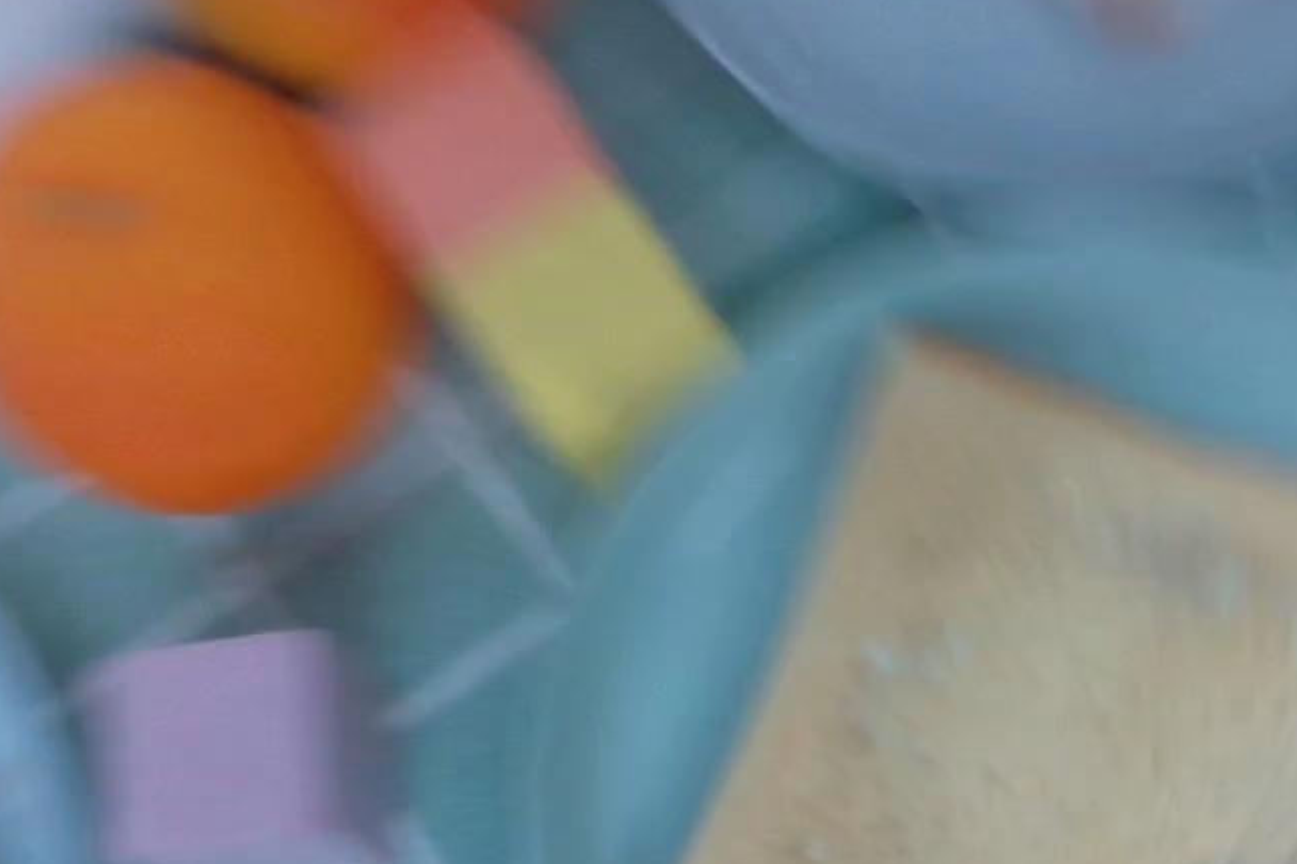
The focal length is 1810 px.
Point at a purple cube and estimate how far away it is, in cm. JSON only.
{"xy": [228, 758], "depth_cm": 29.3}
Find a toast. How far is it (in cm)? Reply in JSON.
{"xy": [1094, 758], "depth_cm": 27.4}
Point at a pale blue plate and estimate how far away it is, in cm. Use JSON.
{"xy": [35, 798], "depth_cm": 32.8}
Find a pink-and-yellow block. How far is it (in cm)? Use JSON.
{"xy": [540, 242], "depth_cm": 30.3}
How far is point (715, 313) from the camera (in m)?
0.338
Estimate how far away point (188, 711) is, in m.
0.295
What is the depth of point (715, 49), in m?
0.334
